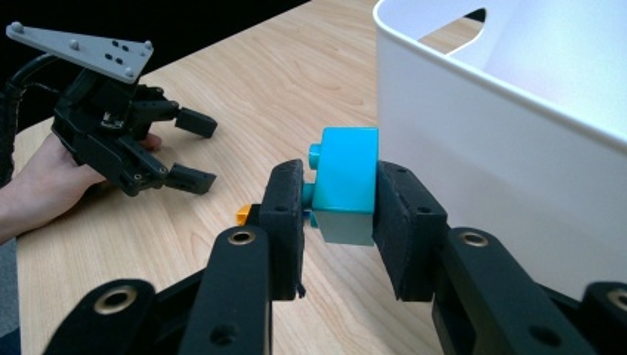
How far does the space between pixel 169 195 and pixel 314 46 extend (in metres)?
0.29

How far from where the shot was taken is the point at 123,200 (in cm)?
31.5

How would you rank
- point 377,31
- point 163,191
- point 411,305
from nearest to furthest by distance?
point 377,31 → point 411,305 → point 163,191

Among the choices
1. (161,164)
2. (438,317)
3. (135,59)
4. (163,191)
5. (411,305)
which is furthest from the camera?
(163,191)

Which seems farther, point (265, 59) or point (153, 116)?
point (265, 59)

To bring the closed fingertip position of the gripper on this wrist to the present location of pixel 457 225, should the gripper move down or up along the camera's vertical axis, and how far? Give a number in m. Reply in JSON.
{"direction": "down", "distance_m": 0.020}

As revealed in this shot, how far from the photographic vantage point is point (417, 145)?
187 mm

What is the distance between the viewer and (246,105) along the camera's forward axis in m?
0.39

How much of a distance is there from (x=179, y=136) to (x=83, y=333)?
0.35m

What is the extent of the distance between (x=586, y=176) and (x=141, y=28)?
877mm

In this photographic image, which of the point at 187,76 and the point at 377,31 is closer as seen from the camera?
the point at 377,31

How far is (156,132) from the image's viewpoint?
0.38 meters

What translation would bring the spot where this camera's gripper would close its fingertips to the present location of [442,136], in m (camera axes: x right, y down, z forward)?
(0.057, -0.029, 0.050)

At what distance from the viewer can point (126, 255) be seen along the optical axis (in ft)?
0.89

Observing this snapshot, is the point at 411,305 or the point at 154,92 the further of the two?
the point at 154,92

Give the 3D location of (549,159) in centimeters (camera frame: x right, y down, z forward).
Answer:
(8.7, -0.7, 11.6)

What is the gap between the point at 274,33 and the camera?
51.1 cm

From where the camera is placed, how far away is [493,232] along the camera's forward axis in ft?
0.55

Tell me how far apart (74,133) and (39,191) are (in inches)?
2.51

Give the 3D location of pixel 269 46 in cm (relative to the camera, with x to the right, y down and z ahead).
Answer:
(-6.3, -19.9, 48.4)

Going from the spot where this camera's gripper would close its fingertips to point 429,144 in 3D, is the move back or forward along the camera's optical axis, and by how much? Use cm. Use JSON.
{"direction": "forward", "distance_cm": 6.3}

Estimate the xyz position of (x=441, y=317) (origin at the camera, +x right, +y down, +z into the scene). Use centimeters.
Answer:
(2.9, 3.2, 7.3)

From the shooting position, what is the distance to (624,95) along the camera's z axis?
231mm

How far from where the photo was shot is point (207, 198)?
0.986 feet

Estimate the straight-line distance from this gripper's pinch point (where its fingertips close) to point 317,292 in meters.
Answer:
0.14

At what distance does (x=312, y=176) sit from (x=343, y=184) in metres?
0.20

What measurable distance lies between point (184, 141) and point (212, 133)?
0.121 feet
